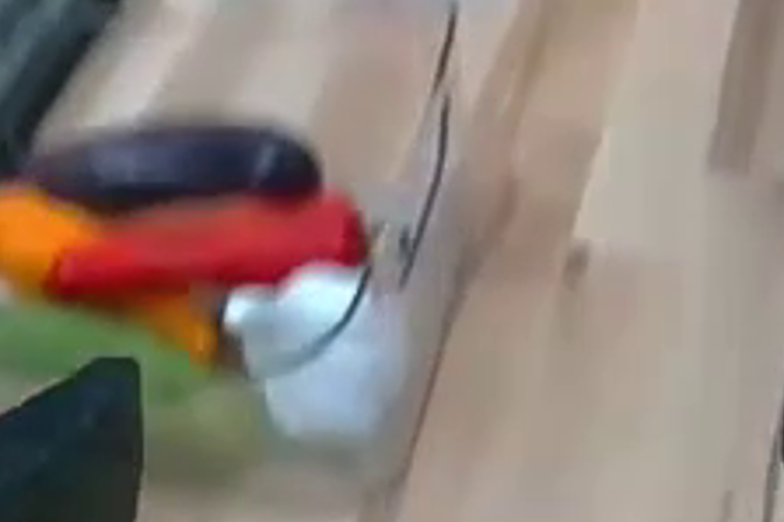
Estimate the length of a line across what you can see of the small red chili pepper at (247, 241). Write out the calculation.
True span ≈ 11.6 cm
Endpoints: (58, 256), (365, 232)
Apparent span = √((365 - 58)² + (256 - 232)²) = 308 px
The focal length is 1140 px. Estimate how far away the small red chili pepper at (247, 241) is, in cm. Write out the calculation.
Depth = focal length × true span / apparent span = 1140 × 11.6 / 308 = 42.9 cm
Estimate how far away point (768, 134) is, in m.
0.457
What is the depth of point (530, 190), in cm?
46.7
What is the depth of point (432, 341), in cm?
43.1
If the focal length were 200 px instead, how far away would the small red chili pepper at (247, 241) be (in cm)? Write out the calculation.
Depth = focal length × true span / apparent span = 200 × 11.6 / 308 = 7.5 cm
